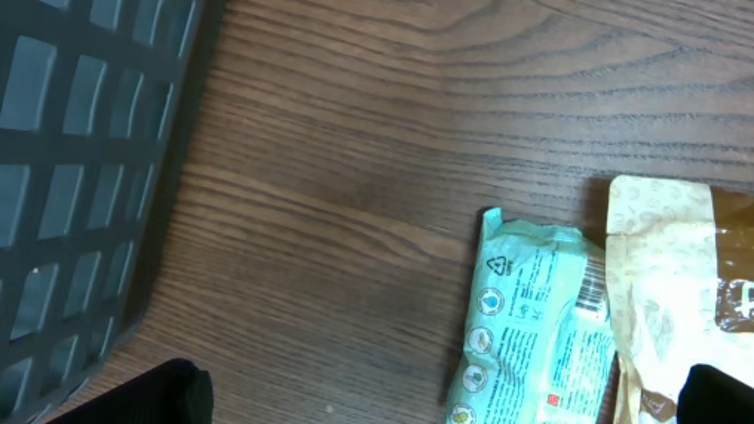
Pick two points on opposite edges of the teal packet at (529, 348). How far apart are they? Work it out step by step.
Real size ≈ 7.0 cm
Endpoints: (464, 336), (608, 364)
Apparent size = √((608 - 464)² + (364 - 336)²) = 147 px
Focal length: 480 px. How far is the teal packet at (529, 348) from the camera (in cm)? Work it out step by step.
Depth = focal length · real size / apparent size = 480 · 7.0 / 147 = 22.9 cm
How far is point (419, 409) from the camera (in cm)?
26.0
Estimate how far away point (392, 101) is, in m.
0.247
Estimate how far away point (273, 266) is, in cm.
25.8
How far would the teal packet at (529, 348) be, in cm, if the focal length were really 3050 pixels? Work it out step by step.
Depth = focal length · real size / apparent size = 3050 · 7.0 / 147 = 145.2 cm
